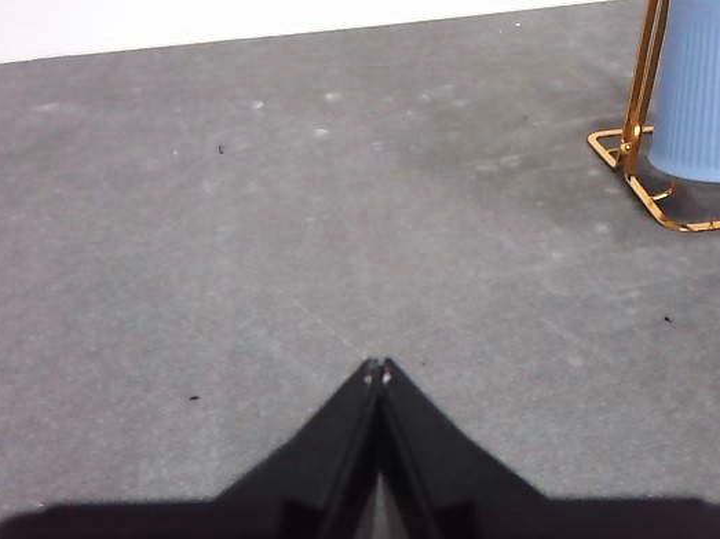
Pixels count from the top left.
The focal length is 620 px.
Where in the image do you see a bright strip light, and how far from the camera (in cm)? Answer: not in this picture
How far apart, point to point, are pixel column 518, row 24 and pixel column 452, row 189? Answer: about 35.6 cm
Distance of pixel column 120, row 224 from the lens? Answer: about 39.0 cm
Find a rack. Give the pixel, then the depth in cm. Answer: column 640, row 88, 37.2 cm
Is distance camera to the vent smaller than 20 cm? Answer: can't see any vent
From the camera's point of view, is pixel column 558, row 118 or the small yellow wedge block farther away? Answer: small yellow wedge block not found
